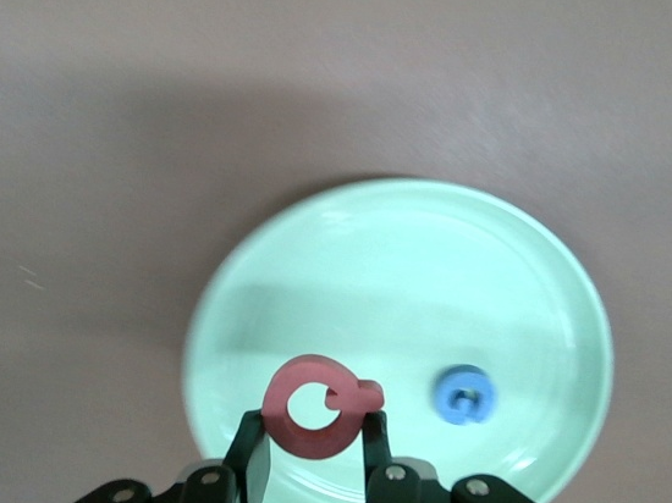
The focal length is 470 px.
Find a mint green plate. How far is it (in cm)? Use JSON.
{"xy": [406, 280], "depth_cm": 22.8}
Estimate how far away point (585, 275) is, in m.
0.212
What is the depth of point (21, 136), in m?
0.214
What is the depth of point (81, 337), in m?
0.238
